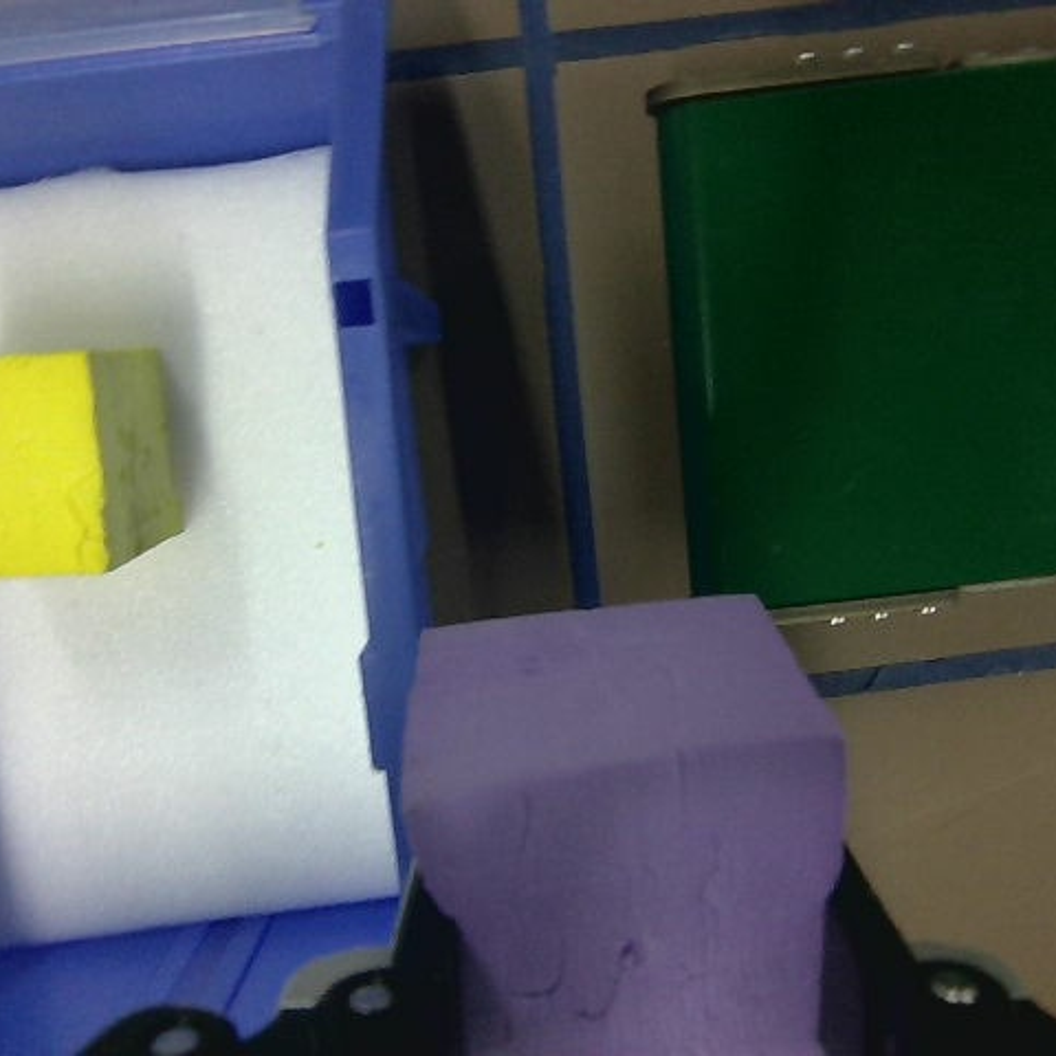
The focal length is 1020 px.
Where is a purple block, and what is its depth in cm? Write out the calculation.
Pixel: (623, 823)
Edge pixels: (405, 826), (843, 826)
Apparent size = 843 − 405 = 438 px
Physical size ≈ 5.3 cm
Distance = focal length × physical size / apparent size = 1020 × 5.3 / 438 = 12.3 cm
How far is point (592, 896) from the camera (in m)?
0.122
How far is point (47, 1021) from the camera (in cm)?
32.9
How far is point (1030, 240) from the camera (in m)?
0.294
